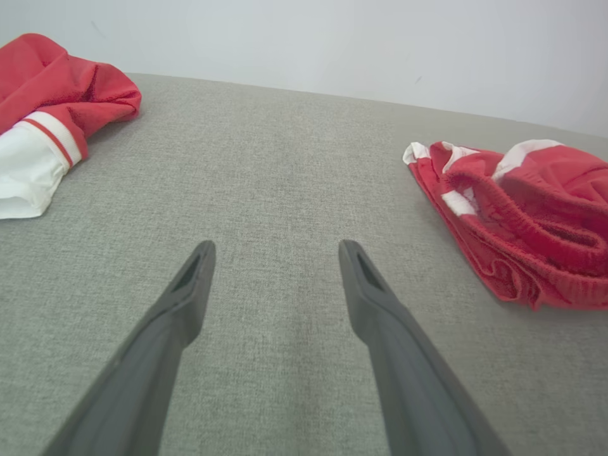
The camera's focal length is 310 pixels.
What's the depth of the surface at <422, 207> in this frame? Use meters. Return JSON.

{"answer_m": 0.237}

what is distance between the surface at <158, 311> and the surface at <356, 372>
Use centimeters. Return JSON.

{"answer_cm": 11.0}

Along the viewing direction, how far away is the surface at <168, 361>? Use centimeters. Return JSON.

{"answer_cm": 6.9}

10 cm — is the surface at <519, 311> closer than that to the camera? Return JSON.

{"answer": false}

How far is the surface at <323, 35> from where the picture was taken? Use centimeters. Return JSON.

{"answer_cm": 55.5}

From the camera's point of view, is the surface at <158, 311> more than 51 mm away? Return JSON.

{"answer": true}

